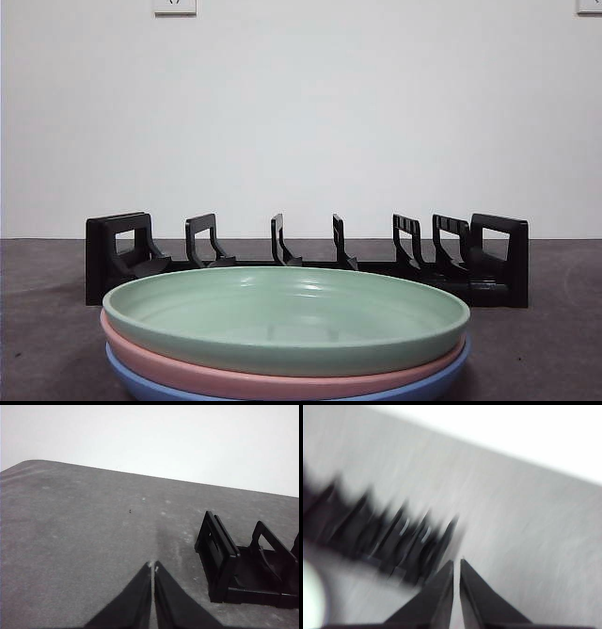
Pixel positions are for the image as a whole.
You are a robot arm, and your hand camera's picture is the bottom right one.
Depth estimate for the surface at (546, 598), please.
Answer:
40.5 cm.
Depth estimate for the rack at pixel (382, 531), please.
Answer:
42.4 cm.
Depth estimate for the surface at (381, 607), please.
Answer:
34.2 cm.
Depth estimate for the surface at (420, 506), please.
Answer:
50.7 cm.
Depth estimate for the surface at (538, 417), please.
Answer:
59.7 cm.
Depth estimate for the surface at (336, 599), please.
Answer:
33.7 cm.
